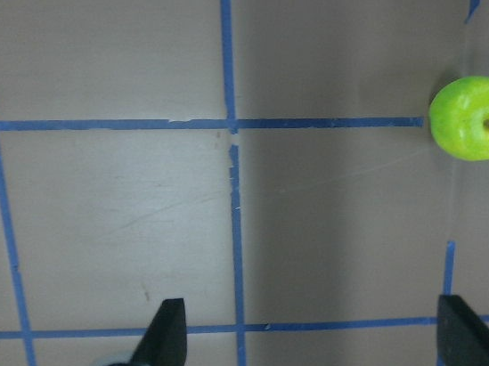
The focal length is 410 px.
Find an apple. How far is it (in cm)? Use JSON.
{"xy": [476, 113], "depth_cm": 36.8}
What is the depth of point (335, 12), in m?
0.402
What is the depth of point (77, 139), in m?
0.417
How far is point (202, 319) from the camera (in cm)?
47.2
